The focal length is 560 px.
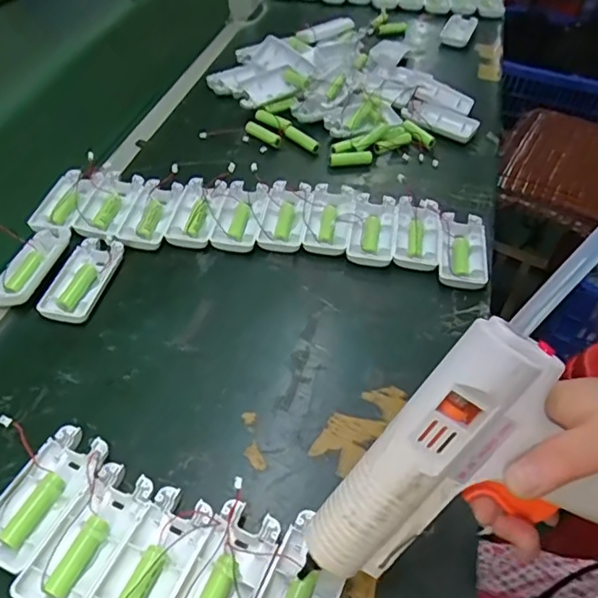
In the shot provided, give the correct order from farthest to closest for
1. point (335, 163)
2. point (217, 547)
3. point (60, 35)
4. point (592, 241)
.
point (60, 35), point (335, 163), point (217, 547), point (592, 241)

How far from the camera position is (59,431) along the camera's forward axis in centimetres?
40.1

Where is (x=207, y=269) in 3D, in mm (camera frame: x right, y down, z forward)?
(-90, -29, 546)

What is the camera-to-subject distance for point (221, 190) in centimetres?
58.3

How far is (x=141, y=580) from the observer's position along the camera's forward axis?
338 millimetres

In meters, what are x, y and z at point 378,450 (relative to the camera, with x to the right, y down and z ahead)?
(0.043, 0.082, 0.300)

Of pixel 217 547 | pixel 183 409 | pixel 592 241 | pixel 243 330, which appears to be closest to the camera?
pixel 592 241

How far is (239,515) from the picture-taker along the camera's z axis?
0.369 metres

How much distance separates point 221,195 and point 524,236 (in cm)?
85.0

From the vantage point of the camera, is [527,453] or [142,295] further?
[142,295]

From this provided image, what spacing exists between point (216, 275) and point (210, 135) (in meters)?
0.232

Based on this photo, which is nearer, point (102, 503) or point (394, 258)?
point (102, 503)

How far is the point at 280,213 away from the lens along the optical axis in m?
0.578

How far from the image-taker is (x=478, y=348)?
27.2 centimetres

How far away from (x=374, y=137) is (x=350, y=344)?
0.303 m

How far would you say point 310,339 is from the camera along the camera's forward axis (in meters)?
0.489

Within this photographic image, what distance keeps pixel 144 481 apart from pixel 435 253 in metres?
0.340

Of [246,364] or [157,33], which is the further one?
[157,33]

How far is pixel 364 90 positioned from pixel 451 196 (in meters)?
0.196

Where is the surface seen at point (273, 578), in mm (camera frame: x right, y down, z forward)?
(-16, 176, 350)

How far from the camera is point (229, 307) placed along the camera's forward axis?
1.690ft

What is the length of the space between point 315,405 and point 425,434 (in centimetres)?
16.2

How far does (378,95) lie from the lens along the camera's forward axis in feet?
2.373
